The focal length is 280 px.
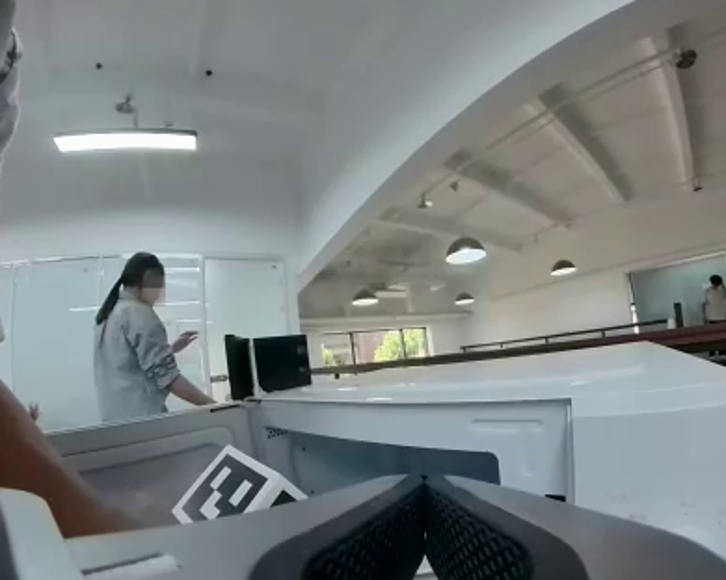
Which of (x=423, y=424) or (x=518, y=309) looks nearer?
(x=423, y=424)

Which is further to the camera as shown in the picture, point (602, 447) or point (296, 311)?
point (296, 311)

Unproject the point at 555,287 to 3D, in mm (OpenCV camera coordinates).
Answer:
(3371, -138, 4253)

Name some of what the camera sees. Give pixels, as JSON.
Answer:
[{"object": "person", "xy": [133, 341]}]

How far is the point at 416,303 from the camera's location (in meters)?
5.020

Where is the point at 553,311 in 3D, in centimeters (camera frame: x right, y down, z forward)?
(326.0, 29.7, 412.9)

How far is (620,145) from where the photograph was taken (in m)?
2.838

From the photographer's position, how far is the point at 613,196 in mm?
3680

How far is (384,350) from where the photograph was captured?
5.017 m

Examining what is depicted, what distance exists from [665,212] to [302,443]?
226.13 inches

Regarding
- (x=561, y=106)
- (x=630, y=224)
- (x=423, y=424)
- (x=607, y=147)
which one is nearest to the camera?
(x=423, y=424)

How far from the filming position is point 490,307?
4835 millimetres

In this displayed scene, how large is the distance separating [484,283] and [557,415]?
17.768 feet

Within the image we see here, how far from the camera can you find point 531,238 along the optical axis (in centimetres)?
475.8

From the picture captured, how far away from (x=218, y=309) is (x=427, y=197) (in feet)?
9.631

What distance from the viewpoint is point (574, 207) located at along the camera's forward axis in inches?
163.38

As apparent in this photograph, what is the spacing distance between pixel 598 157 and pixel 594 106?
3.441 feet

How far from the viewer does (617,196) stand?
3.640 m
